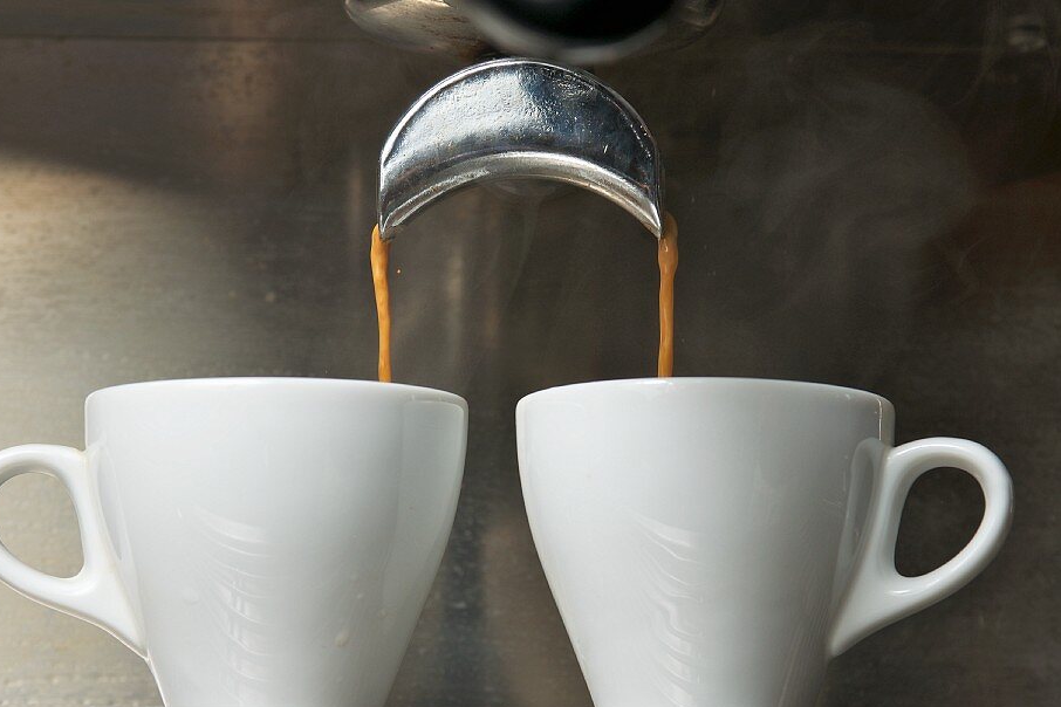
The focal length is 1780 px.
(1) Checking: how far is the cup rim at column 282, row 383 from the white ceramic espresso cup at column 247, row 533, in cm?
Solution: 2.5 cm.
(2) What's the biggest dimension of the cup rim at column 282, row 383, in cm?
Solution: 6.2 cm.
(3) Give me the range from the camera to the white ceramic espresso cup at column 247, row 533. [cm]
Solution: 29.2 cm.
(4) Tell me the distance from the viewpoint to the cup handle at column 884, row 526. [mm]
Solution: 303 mm.
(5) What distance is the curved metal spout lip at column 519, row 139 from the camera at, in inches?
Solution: 12.7 in.
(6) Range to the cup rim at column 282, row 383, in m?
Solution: 0.292 m.
